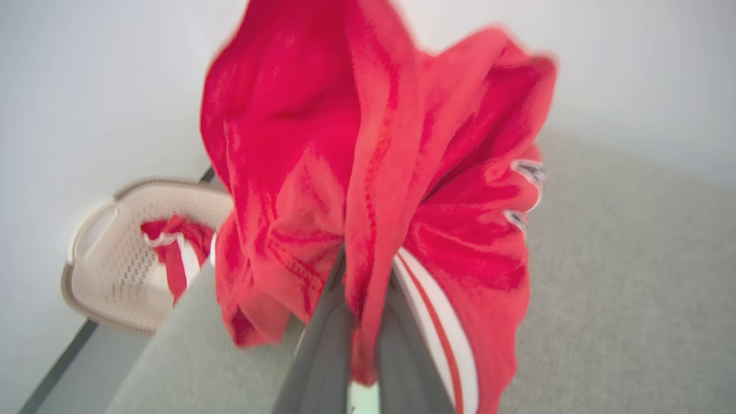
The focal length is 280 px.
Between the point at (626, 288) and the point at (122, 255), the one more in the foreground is the point at (626, 288).
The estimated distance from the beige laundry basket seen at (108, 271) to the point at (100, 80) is 30.8cm.
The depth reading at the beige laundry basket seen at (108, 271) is 46.1cm.
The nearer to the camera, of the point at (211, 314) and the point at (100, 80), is the point at (211, 314).
